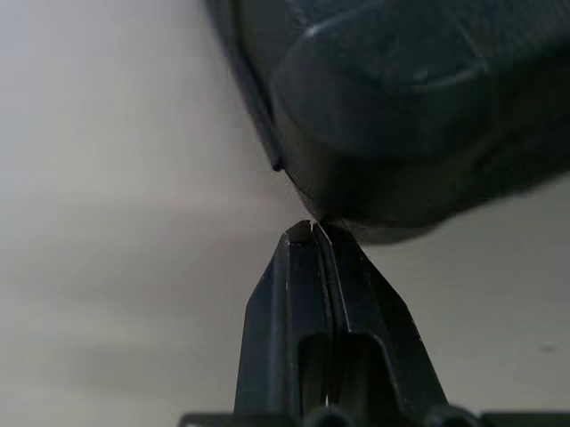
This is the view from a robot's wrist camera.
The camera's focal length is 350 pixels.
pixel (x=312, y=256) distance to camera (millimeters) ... 75
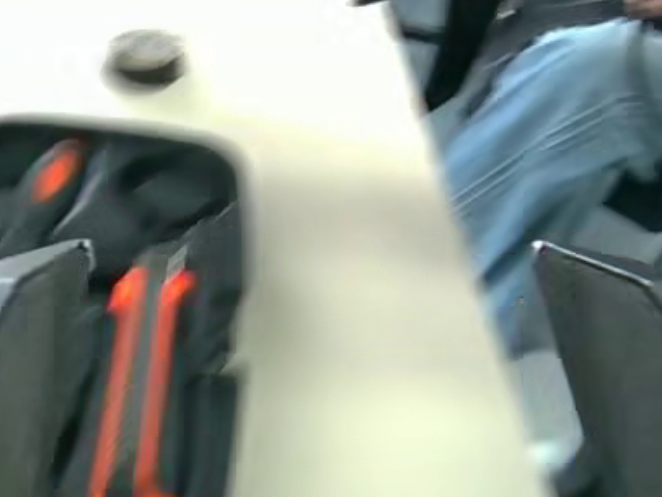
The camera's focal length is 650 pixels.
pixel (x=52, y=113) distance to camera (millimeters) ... 362
